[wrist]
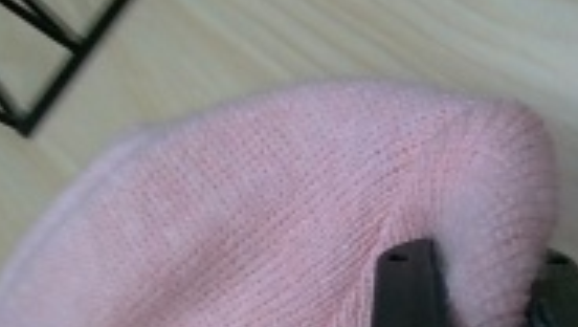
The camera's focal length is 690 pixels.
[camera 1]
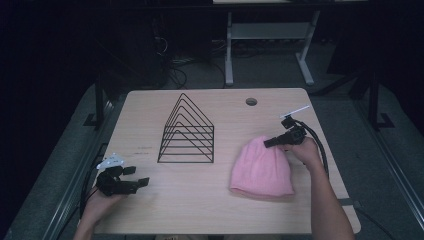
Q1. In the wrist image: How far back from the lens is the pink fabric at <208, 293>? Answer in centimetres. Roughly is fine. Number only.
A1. 16

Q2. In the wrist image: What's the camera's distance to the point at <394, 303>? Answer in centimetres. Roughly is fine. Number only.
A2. 8

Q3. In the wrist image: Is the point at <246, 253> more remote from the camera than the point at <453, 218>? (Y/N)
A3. Y

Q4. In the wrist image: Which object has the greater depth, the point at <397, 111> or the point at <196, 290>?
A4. point at <196, 290>

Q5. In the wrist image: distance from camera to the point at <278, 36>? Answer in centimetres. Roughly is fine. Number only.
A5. 20

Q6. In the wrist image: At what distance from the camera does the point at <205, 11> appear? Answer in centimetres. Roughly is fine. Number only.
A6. 22

